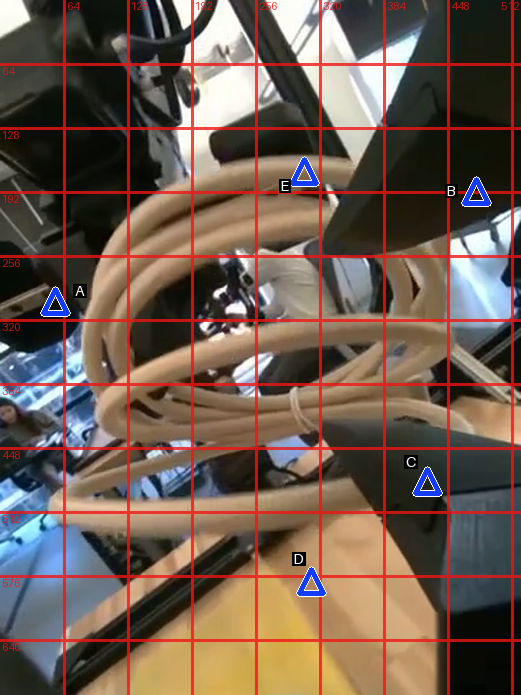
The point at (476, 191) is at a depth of 3.1 inches.
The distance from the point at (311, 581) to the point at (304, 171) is 21.4 inches.
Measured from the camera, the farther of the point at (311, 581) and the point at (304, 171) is the point at (311, 581).
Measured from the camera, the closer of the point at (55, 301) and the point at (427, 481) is the point at (427, 481).
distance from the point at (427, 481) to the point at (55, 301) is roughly 9.2 inches
